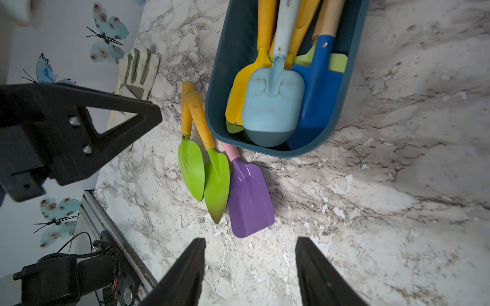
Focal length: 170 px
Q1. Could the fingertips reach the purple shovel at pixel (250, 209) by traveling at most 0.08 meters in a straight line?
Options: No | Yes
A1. No

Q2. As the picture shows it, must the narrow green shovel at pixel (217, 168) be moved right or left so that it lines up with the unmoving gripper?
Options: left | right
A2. right

